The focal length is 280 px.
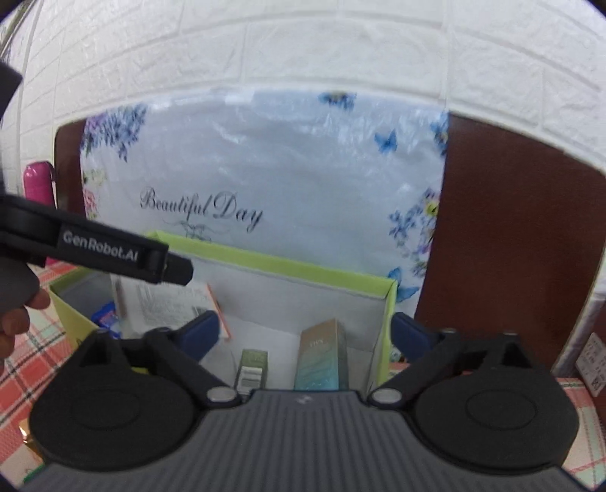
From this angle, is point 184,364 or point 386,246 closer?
point 184,364

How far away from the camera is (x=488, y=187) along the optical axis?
0.195 m

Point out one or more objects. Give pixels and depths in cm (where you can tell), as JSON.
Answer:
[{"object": "white carton", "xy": [163, 303], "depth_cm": 20.6}, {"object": "small green box", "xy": [253, 365], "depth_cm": 22.5}, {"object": "teal-gold carton", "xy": [322, 357]}, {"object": "brown headboard", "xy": [511, 227], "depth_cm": 19.6}]

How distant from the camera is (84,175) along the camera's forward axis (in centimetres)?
32.9

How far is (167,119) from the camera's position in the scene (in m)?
0.262

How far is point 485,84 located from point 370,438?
27.5 centimetres

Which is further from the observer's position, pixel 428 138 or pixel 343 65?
pixel 343 65

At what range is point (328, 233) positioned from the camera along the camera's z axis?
9.79 inches

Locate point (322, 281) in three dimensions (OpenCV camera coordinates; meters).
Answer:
(0.017, 0.033, 0.257)

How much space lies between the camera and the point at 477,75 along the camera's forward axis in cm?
18.3

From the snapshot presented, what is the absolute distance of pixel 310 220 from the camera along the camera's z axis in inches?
9.84

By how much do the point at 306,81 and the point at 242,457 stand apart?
0.898 ft

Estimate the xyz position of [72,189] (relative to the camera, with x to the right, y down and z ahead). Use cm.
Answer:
(-40.2, -9.7, 36.1)

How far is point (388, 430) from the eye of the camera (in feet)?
0.147

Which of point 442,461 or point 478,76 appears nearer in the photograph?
point 442,461

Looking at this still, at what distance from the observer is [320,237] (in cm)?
25.2

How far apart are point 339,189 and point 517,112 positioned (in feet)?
0.621

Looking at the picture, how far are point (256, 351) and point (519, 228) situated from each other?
0.850ft
